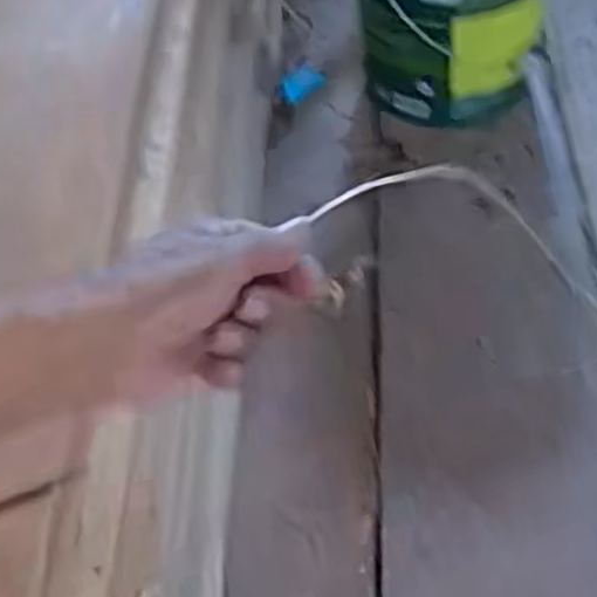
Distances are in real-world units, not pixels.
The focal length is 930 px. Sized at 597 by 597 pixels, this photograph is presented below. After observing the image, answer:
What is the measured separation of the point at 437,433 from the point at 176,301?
2.080 ft

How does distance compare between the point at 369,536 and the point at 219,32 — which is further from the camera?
the point at 219,32

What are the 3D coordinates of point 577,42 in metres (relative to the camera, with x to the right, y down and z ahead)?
(0.436, -0.397, 1.376)

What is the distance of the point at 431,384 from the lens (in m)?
1.03

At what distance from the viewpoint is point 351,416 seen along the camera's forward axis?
1010 millimetres

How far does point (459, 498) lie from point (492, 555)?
0.07 meters

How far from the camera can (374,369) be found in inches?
40.80

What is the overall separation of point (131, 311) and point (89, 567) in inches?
12.31

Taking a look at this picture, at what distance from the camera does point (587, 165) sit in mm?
1228

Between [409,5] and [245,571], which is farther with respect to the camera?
[409,5]

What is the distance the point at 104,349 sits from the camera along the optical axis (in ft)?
1.34

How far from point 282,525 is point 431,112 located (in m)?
0.60

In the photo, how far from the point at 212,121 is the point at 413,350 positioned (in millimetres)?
361

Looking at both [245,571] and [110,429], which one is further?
[245,571]

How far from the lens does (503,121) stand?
1215 millimetres

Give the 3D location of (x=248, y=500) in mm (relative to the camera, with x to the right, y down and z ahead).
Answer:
(-46, 195, 966)

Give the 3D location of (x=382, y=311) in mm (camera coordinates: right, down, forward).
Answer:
(97, 13, 1069)

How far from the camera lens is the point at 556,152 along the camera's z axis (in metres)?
1.19

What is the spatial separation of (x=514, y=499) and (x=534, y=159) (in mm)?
452

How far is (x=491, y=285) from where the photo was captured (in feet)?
3.54

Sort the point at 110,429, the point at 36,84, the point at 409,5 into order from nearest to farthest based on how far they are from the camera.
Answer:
1. the point at 110,429
2. the point at 36,84
3. the point at 409,5

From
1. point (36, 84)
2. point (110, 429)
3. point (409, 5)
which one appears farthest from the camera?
point (409, 5)

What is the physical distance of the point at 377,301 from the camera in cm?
107.5
